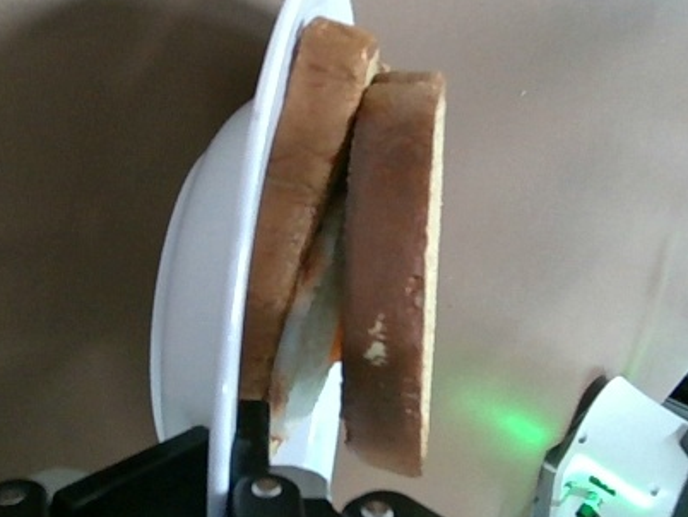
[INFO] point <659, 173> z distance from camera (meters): 0.68
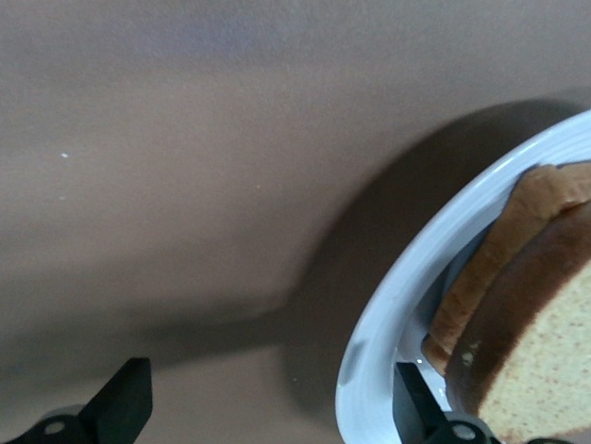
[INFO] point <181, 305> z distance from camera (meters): 0.16
